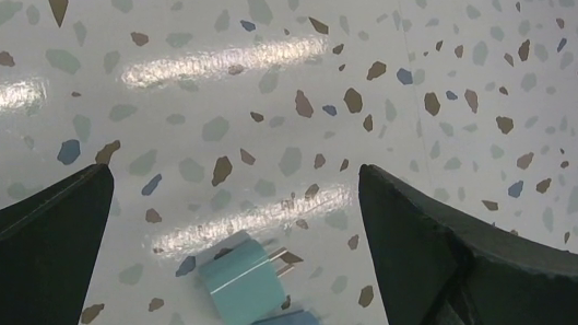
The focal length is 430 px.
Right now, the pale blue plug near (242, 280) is 13.9 centimetres from the gripper tips.
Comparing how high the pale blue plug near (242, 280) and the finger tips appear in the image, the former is lower.
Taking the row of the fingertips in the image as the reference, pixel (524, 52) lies above it.
